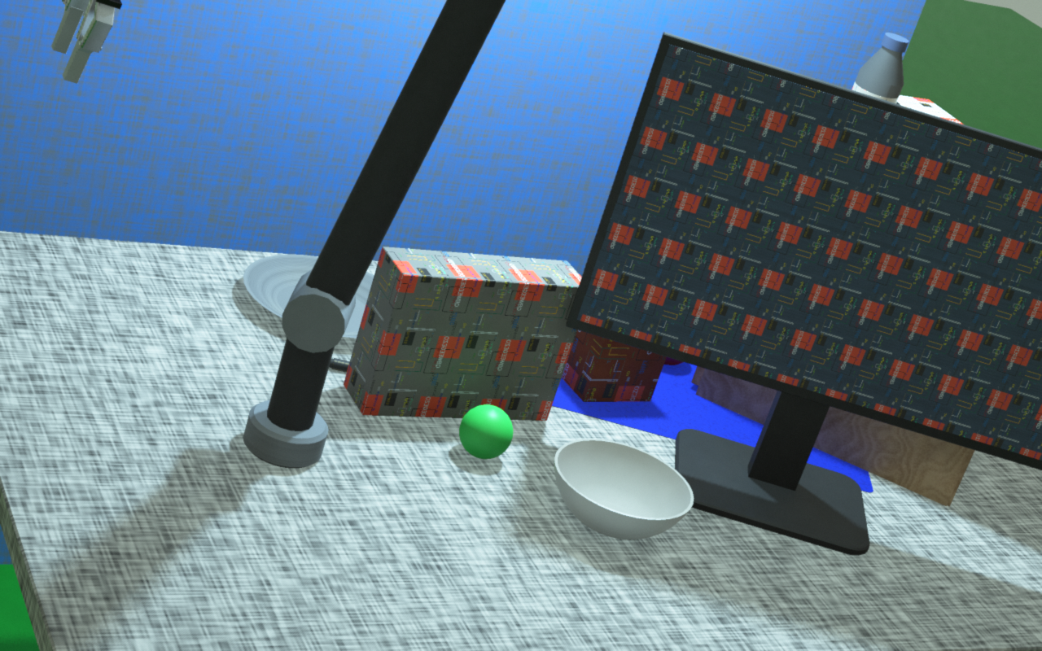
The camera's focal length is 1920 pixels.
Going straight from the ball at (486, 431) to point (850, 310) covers 0.4 meters.
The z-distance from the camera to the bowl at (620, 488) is 2.0 meters.
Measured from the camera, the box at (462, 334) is 2.0 meters away.
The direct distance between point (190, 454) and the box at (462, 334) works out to 0.3 meters.
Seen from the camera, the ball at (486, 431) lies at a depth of 2.0 meters.
